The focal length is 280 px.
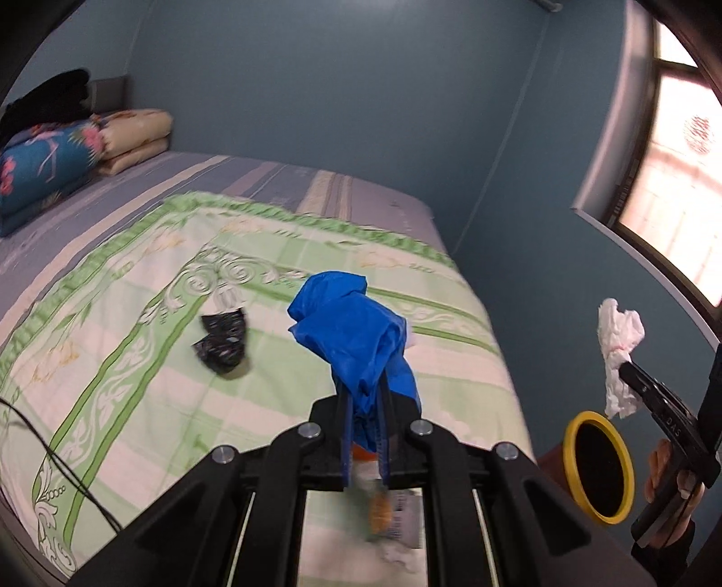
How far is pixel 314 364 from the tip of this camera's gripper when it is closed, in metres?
0.29

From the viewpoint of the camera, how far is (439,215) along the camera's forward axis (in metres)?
1.62

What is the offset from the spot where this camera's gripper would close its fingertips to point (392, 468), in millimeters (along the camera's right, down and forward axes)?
(8, 7, -67)

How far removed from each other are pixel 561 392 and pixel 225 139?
2.09 meters

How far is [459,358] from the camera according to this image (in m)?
0.47

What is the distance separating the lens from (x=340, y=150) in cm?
141.9

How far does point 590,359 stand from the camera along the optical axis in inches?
23.19

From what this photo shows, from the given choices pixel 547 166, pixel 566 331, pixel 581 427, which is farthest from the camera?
pixel 547 166

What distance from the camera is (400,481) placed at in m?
0.06

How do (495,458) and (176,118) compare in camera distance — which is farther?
(176,118)

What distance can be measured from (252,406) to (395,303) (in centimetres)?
34.2

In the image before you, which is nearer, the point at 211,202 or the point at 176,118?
the point at 211,202

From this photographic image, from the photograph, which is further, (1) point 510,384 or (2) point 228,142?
(2) point 228,142

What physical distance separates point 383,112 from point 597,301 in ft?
4.53

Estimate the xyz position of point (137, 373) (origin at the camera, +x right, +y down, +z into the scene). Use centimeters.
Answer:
(-32.0, 9.5, 29.5)

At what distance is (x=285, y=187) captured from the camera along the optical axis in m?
1.11

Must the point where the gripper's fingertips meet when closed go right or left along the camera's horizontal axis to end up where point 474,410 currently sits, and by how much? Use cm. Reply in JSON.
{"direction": "right", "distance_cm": 18.1}

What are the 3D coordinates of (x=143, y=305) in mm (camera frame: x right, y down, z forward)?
(-386, -3, 382)

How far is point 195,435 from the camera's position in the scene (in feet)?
0.88

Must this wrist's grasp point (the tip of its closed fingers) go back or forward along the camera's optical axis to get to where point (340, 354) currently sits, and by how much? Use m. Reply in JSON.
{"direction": "back", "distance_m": 0.022}

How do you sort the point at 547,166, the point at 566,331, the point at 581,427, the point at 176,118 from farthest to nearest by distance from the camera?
1. the point at 176,118
2. the point at 547,166
3. the point at 566,331
4. the point at 581,427

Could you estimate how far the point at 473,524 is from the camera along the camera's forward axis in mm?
40

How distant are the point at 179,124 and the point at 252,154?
0.63m

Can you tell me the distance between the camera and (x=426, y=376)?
0.44m

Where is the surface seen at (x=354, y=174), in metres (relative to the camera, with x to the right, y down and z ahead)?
(-0.035, -0.780, 1.507)

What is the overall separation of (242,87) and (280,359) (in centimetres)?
167.7

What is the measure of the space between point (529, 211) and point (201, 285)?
1.26 meters
